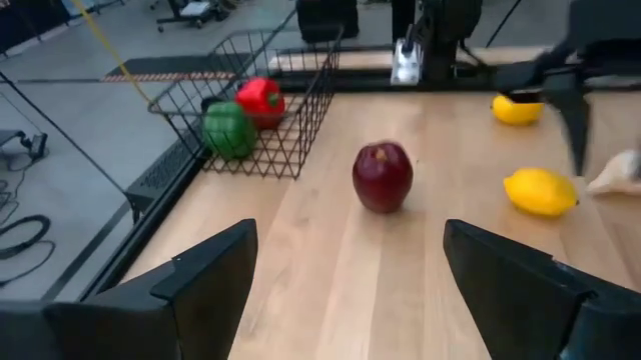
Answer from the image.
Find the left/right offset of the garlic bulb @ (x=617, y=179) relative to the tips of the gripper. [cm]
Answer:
Best guess: 32.0 centimetres to the right.
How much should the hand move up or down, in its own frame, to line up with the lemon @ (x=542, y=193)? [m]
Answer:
You'd move 0.072 metres down.
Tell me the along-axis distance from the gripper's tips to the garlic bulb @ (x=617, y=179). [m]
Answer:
Estimated 0.245 metres.
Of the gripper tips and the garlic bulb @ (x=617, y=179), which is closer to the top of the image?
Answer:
The garlic bulb @ (x=617, y=179) is nearer the top of the image than the gripper tips.
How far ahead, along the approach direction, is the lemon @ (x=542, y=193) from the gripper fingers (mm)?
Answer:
225 millimetres or so.
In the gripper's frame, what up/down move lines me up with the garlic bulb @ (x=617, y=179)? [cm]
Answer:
You'd move 6.3 centimetres down.
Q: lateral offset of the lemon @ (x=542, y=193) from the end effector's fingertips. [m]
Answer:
It comes to 0.224 metres to the right.
